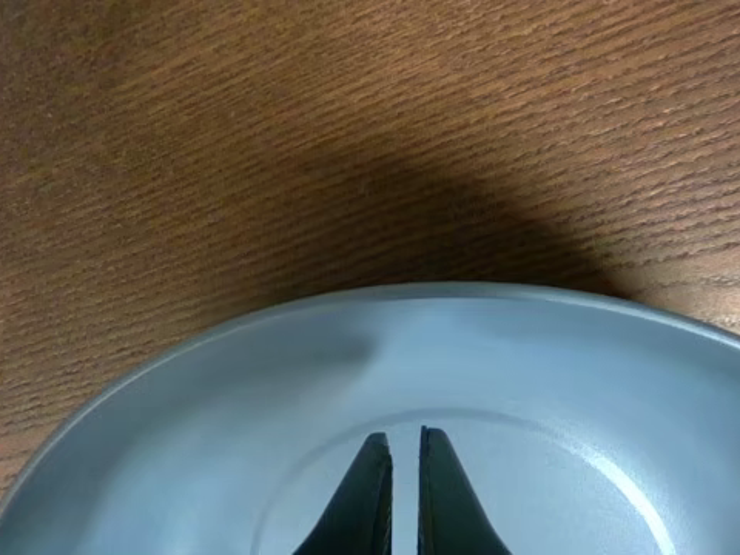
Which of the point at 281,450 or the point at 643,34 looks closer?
the point at 643,34

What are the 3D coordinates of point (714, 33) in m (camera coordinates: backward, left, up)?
(-0.100, -0.072, 0.051)

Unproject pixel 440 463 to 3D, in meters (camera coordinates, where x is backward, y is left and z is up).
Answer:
(-0.076, -0.011, -0.028)

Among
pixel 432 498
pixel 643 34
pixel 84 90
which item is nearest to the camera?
pixel 432 498

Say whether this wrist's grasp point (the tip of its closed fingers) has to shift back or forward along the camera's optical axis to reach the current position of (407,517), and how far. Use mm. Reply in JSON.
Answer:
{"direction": "back", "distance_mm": 33}

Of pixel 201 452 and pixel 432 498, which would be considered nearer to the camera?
pixel 432 498

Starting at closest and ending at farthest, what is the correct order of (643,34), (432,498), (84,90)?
1. (432,498)
2. (643,34)
3. (84,90)

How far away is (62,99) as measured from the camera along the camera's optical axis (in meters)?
0.13

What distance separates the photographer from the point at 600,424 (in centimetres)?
11.6

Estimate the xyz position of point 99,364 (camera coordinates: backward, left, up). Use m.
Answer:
(-0.140, 0.074, -0.024)

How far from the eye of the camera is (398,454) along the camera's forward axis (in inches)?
3.19

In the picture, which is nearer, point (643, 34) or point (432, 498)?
point (432, 498)

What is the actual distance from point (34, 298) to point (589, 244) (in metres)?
0.15

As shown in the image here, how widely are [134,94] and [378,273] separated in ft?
0.24

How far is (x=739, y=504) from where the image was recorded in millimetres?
110

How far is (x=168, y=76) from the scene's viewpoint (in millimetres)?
121

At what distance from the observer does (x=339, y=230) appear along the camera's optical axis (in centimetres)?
12.1

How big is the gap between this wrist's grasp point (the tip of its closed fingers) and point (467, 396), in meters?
0.03

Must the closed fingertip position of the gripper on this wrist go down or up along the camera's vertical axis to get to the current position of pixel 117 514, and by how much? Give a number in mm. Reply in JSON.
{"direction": "down", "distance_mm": 24}

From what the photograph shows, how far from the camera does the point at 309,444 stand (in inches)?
5.15

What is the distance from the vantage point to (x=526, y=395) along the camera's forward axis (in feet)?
0.39

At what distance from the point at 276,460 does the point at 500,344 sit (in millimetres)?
67

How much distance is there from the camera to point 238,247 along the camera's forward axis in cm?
12.7

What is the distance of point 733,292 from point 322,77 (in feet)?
0.35

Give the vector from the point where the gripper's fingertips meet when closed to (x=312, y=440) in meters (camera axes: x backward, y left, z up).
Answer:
(-0.036, 0.019, -0.008)

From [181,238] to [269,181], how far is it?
0.091ft

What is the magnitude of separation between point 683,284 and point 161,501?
5.45 inches
